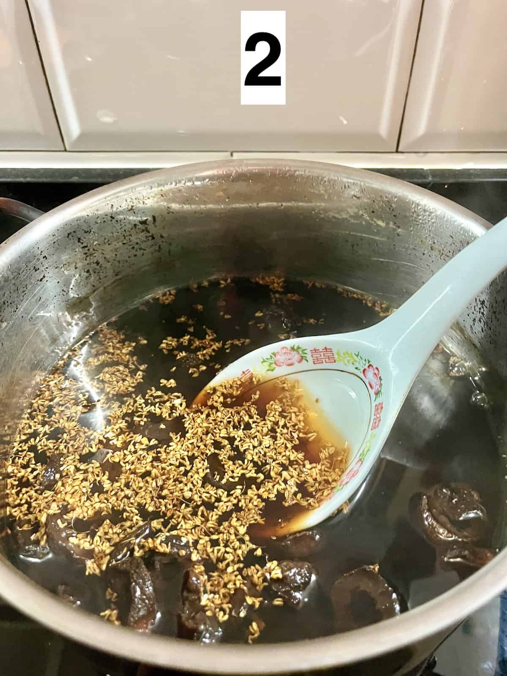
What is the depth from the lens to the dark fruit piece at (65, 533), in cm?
25.9
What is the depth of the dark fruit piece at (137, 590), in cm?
23.9
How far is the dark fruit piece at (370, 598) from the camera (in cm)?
24.1
